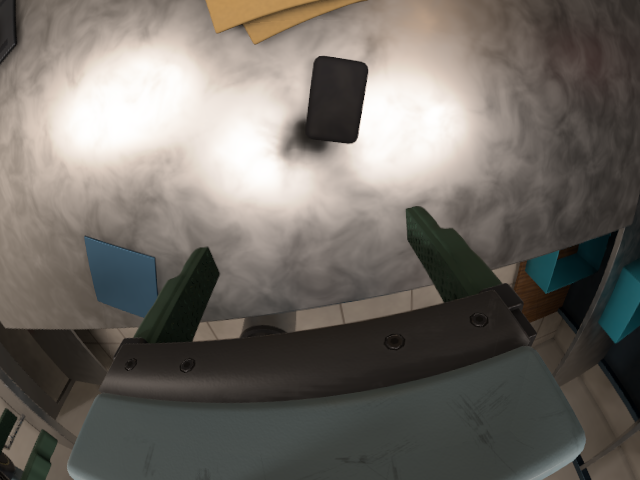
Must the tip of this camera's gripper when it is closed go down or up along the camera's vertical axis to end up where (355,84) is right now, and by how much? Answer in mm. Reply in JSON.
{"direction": "up", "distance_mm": 138}

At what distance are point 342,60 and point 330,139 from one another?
74 millimetres

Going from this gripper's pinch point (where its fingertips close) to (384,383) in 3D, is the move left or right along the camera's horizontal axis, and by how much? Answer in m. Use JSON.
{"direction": "right", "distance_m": 0.020}

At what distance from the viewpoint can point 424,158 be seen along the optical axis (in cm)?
28.2

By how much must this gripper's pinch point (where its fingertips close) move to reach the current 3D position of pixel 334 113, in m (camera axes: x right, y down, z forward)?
(0.020, -0.114, 0.079)

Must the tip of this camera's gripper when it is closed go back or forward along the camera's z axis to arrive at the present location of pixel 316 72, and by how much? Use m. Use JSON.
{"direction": "forward", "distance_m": 0.061}

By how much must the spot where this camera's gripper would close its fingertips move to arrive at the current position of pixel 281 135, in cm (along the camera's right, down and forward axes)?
(-3.2, -10.7, 11.5)

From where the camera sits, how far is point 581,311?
1.35 metres

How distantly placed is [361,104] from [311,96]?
0.04 metres

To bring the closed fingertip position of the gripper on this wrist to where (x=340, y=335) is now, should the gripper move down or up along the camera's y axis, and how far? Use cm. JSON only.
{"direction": "down", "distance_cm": 2.0}

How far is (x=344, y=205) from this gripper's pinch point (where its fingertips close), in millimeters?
162

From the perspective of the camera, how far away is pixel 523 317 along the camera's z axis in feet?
0.22

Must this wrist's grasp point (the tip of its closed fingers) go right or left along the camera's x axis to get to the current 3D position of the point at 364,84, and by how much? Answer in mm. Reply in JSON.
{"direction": "right", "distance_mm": 47}

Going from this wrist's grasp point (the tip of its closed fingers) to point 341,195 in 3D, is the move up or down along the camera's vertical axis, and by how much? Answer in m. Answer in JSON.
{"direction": "up", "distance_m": 0.050}

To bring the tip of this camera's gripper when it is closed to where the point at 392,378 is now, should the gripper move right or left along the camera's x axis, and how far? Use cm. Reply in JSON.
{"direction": "right", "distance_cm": 2.1}

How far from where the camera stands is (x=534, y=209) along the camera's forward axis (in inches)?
12.35

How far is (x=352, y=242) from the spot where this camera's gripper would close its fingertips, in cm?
18.2

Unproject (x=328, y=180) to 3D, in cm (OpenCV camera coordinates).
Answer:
(0.9, -6.3, 29.2)

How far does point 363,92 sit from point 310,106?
0.05 metres

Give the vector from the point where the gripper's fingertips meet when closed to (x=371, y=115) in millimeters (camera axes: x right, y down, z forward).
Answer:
(59, -127, 107)
